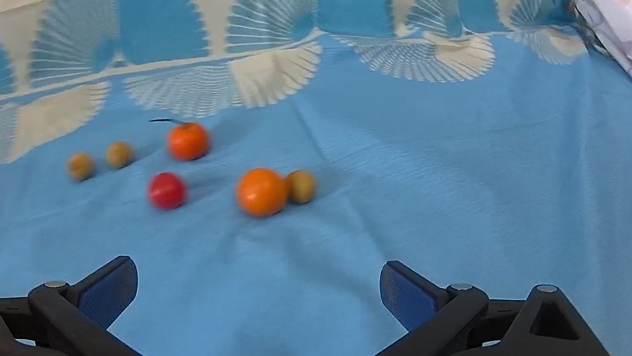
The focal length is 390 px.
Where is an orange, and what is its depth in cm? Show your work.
Pixel: (262, 189)
Endpoints: (236, 192), (287, 192)
Size in pixels = 287 - 236 = 51 px
Real size ≈ 3.9 cm
Depth = focal length * real size / size in pixels = 390 * 3.9 / 51 = 29.8 cm
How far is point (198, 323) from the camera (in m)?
0.219
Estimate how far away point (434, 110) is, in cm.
39.2
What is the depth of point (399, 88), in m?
0.432
